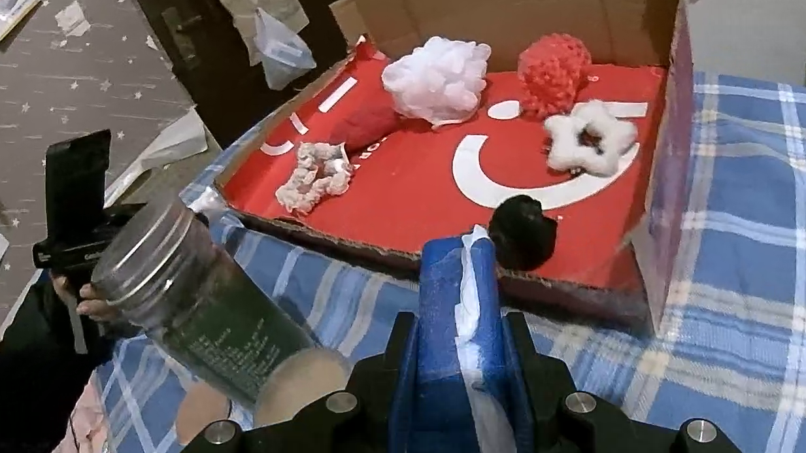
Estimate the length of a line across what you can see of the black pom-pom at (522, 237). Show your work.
True size ≈ 3.7 cm
Endpoints: (496, 207), (544, 262)
Size in pixels = √((544 - 496)² + (262 - 207)²) = 73 px
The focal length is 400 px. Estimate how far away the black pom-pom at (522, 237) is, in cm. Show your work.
Depth = focal length · true size / size in pixels = 400 · 3.7 / 73 = 20.3 cm
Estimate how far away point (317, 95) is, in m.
0.402
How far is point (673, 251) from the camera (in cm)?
16.3
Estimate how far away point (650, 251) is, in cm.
12.2
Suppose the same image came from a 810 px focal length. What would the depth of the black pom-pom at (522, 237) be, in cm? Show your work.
Depth = focal length · true size / size in pixels = 810 · 3.7 / 73 = 41.1 cm
